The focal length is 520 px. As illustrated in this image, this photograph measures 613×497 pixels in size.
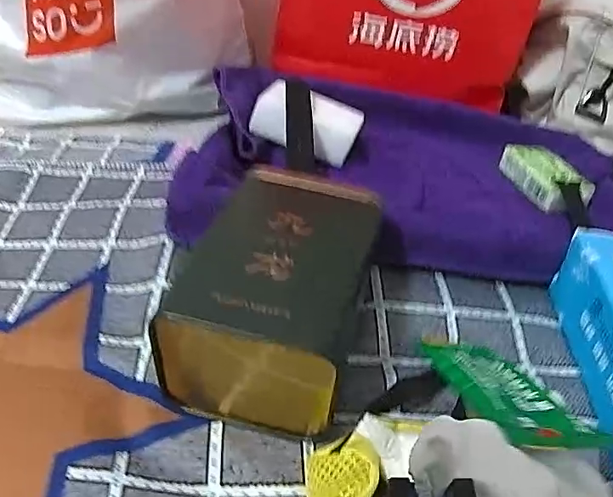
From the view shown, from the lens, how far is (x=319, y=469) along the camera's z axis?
0.657 ft

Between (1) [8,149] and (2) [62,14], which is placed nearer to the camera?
(2) [62,14]

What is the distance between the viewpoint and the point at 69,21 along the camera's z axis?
13.86 inches

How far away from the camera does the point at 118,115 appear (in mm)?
425

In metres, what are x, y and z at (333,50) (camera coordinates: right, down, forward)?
(0.017, -0.184, 0.461)

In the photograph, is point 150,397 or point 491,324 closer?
point 150,397

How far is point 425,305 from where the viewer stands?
303 millimetres

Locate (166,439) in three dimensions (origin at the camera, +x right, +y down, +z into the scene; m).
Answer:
(-0.066, 0.082, 0.219)

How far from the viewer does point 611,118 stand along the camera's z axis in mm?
457

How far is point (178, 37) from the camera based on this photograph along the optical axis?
1.289ft

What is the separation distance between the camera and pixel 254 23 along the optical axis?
0.539 metres

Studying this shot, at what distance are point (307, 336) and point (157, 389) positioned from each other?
93mm

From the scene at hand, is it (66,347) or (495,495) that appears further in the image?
(66,347)

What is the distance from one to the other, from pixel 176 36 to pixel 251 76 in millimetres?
82

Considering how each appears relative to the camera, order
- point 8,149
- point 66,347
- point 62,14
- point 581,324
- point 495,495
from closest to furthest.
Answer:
point 495,495 < point 66,347 < point 581,324 < point 62,14 < point 8,149

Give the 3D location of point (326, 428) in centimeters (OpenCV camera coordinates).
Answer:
(0.8, 8.2, 23.1)

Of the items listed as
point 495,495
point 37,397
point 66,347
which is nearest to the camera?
point 495,495

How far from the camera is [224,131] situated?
35.7cm

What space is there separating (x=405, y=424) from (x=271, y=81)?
1.132ft

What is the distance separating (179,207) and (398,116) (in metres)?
0.248

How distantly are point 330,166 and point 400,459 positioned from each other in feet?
0.857

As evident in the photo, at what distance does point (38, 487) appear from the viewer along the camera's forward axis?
190 millimetres

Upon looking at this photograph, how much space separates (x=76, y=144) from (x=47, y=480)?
0.947ft
